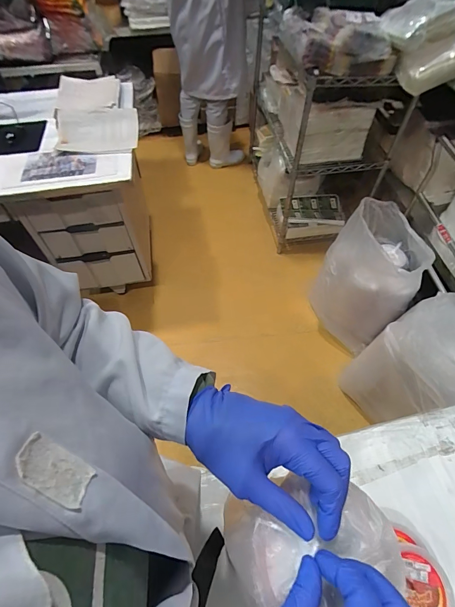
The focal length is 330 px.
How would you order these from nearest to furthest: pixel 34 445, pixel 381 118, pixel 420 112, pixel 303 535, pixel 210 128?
1. pixel 34 445
2. pixel 303 535
3. pixel 420 112
4. pixel 381 118
5. pixel 210 128

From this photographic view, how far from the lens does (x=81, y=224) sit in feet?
4.04

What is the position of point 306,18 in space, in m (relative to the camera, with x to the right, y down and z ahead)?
(0.292, -1.056, 1.208)

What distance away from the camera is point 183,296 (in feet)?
5.86

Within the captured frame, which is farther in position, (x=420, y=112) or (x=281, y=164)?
(x=281, y=164)

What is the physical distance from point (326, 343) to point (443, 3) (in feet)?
4.02

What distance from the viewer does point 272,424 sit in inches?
10.53

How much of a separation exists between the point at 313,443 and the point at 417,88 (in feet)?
4.41

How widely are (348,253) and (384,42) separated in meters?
0.68

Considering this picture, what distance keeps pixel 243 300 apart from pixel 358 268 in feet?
2.26

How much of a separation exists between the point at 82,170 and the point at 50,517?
1163 millimetres

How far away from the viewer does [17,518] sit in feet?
0.46

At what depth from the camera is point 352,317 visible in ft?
4.66

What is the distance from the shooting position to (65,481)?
0.542ft

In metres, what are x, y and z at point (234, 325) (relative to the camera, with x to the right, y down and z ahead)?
(0.037, 0.114, 1.684)

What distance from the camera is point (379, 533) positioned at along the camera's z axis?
266mm

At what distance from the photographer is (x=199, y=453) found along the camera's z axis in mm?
276

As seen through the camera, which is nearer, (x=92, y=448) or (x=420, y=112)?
(x=92, y=448)

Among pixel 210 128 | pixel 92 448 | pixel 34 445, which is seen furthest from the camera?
pixel 210 128

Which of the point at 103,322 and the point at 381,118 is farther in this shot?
the point at 381,118

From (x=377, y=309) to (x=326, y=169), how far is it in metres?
0.65

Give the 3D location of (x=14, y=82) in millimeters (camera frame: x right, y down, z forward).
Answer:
(-990, -1026, 1515)

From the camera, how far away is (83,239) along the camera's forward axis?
4.207ft
